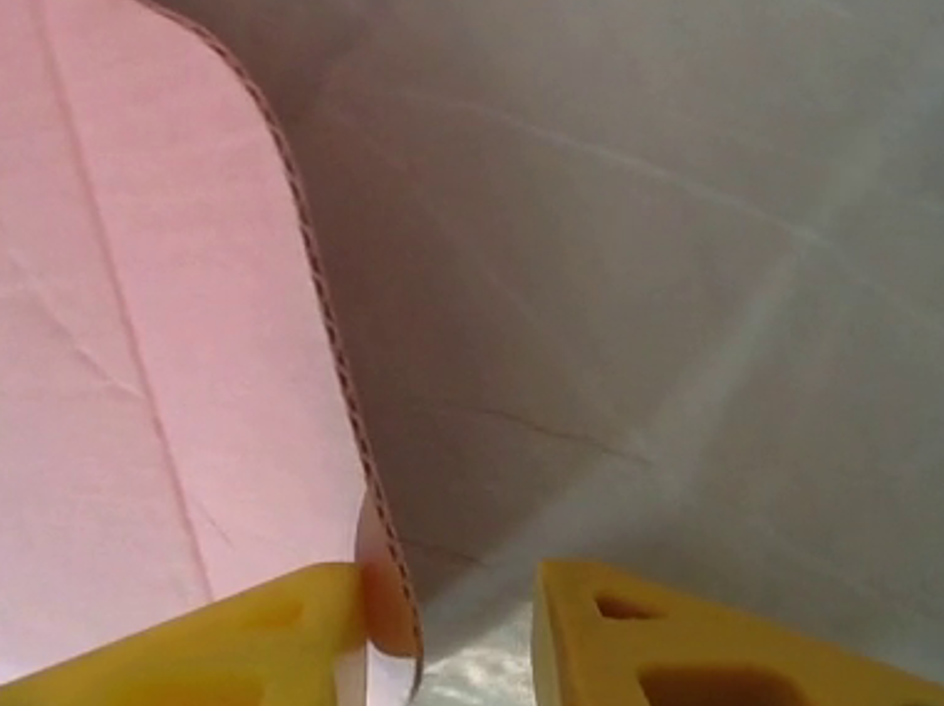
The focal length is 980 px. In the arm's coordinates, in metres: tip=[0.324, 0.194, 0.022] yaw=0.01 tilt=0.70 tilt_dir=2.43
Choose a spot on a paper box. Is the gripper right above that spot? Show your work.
Paper box: at (1, 382)
Where the gripper would land: (513, 573)
Offset right in the picture ≈ -0.082 m
Offset up in the picture ≈ 0.016 m
Picture right, in the arm's axes = (cos(yaw), sin(yaw)) = (cos(0.01), sin(0.01)) = (1.000, 0.010)
Picture up, in the arm's axes = (-sin(yaw), cos(yaw)) = (-0.010, 1.000)
Move = offset right · picture right + offset up · picture up = -0.082 · (1.000, 0.010) + 0.016 · (-0.010, 1.000) = (-0.082, 0.015) m
Goal = tip + move = (0.324, 0.194) + (-0.082, 0.015) = (0.242, 0.209) m
Distance to move = √((-0.082)² + 0.015²) = 0.083 m
Lined up (within 0.02 m)? 0.083 ≥ 0.02, so no
